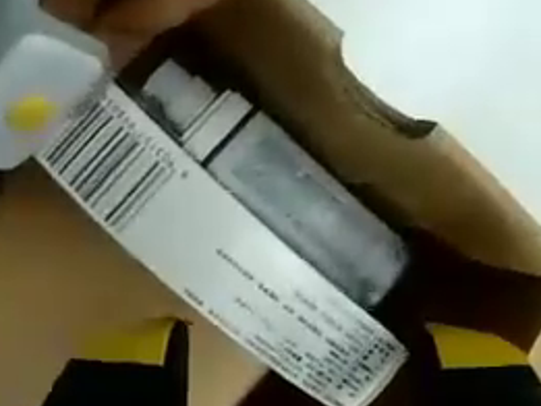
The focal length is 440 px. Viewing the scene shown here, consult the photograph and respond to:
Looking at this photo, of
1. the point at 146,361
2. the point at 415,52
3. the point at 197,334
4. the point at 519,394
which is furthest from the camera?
the point at 415,52

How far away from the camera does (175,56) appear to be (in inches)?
5.61

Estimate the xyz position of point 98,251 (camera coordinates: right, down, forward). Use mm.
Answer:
(-65, 20, 156)

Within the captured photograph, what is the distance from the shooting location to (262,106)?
140 mm

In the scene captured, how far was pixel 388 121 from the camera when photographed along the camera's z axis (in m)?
0.097

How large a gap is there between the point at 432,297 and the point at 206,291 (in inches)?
3.03

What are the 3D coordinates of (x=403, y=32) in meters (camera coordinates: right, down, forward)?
(0.062, -0.078, 0.183)

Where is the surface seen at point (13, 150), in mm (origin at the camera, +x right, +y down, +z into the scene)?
(-46, -8, 68)

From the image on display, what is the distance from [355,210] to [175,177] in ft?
0.227

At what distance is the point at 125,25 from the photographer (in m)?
0.077

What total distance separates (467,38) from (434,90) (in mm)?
38

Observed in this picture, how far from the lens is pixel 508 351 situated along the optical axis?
88mm

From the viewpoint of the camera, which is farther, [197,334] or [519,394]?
[197,334]

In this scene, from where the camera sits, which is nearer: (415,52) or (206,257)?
(206,257)

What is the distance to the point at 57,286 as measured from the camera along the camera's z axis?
6.02 inches

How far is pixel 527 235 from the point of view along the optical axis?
0.097 metres

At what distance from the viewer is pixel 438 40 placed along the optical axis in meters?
0.188

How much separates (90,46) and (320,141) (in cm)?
8.0

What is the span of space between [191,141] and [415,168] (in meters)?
0.071

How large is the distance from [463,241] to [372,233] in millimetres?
35

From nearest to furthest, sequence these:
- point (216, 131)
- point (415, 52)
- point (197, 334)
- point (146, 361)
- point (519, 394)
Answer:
point (519, 394)
point (146, 361)
point (216, 131)
point (197, 334)
point (415, 52)

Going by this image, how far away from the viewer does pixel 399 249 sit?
0.492 ft

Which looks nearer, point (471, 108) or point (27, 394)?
point (27, 394)
